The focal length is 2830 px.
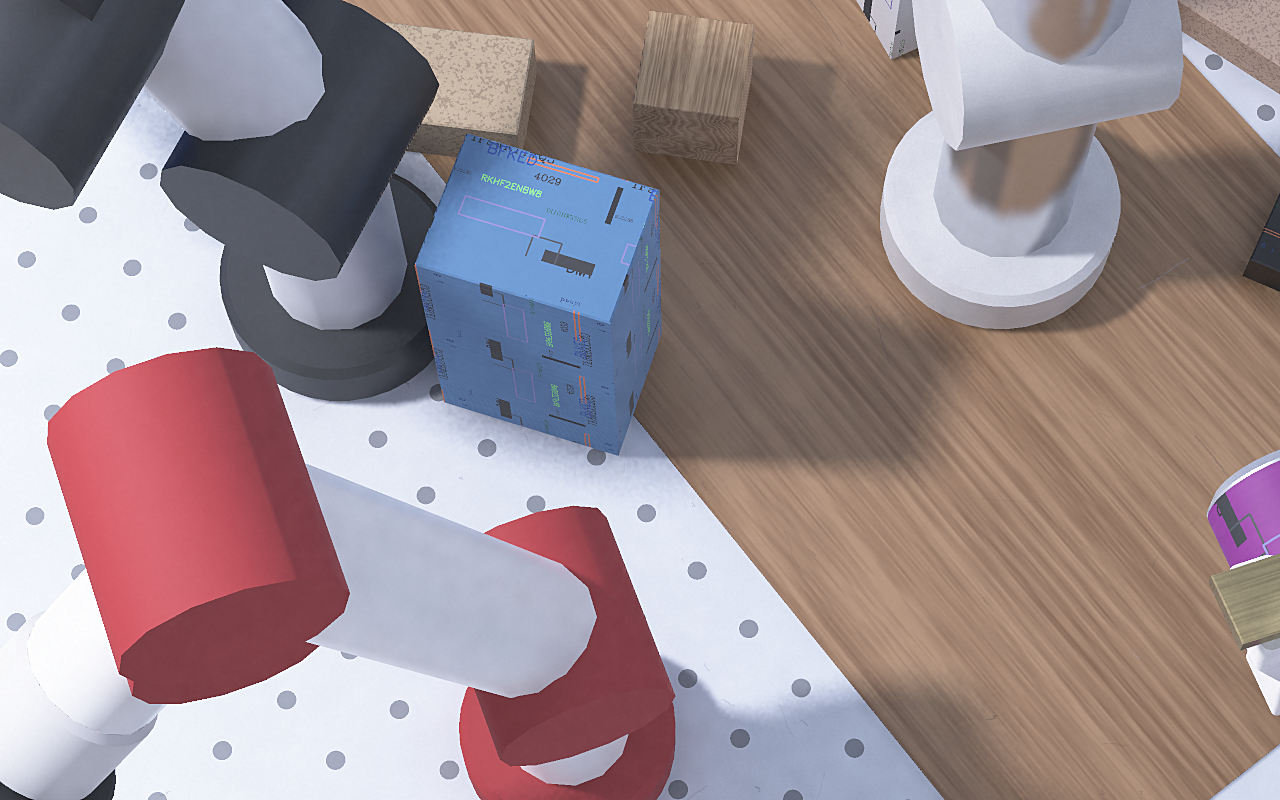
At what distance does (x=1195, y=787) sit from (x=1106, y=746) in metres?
0.043

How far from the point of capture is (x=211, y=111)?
3.746 ft

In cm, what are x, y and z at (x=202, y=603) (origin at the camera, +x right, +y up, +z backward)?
(-12.8, -5.9, -82.6)

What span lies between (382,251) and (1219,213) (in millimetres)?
410

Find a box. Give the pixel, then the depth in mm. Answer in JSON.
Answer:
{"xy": [543, 292], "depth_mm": 1185}

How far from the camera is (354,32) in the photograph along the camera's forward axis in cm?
117.4

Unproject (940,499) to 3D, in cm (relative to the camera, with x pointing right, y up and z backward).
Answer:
(14.0, -4.6, -132.1)

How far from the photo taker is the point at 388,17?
1.417 meters

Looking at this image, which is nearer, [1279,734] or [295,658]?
[295,658]

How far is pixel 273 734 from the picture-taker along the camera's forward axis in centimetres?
128.6

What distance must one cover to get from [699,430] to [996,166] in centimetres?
19.6

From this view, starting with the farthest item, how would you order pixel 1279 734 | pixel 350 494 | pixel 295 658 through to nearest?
pixel 1279 734
pixel 295 658
pixel 350 494

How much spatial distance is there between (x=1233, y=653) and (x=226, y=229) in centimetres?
49.3

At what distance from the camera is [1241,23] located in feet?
4.534

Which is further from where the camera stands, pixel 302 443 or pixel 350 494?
pixel 302 443

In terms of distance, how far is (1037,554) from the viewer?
1311mm

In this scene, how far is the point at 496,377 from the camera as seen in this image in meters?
1.286

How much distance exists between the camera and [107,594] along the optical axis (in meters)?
0.845
